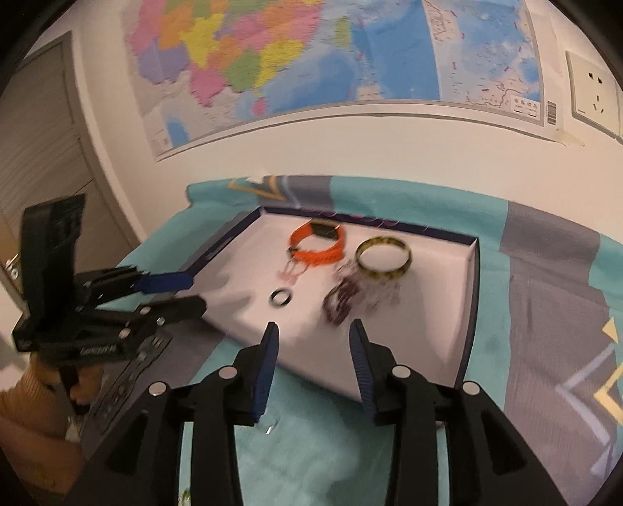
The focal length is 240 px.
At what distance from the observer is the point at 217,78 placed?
0.308 m

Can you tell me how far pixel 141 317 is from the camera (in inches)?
5.01

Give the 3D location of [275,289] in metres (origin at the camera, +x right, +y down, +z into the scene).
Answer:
(-0.040, 0.021, 0.254)

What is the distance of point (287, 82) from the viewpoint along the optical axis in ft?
0.890

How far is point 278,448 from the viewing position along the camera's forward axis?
134 millimetres

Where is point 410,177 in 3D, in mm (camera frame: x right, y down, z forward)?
(132, -125, 287)

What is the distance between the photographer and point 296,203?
0.403 metres

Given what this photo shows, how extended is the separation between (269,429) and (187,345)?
5.20 inches

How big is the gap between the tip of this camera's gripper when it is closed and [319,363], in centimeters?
6.5

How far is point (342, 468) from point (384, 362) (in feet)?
0.331

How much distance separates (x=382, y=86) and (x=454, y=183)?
154 millimetres

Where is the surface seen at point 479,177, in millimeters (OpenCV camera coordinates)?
(209, -116, 230)

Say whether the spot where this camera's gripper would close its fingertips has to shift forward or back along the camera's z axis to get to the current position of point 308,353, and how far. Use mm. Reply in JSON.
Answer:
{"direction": "forward", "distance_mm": 61}

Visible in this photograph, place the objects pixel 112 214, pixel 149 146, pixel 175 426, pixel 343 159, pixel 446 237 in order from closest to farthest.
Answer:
pixel 175 426 < pixel 446 237 < pixel 343 159 < pixel 149 146 < pixel 112 214

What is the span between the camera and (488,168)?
0.215m

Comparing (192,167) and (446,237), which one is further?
(192,167)

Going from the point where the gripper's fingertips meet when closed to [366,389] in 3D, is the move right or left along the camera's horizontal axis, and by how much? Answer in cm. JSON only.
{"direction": "right", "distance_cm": 1.9}

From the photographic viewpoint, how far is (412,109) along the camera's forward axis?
0.734ft

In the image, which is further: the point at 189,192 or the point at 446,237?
the point at 189,192

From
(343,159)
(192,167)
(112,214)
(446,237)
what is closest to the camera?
(446,237)

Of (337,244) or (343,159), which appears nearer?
(337,244)

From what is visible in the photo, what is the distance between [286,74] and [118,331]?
0.368 meters

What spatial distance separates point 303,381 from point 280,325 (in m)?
0.061

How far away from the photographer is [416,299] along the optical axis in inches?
8.02

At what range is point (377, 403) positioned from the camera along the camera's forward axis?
2.60 inches

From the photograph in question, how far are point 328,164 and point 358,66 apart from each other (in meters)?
0.163

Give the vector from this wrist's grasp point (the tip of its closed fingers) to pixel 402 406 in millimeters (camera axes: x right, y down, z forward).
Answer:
(27, 6, -67)
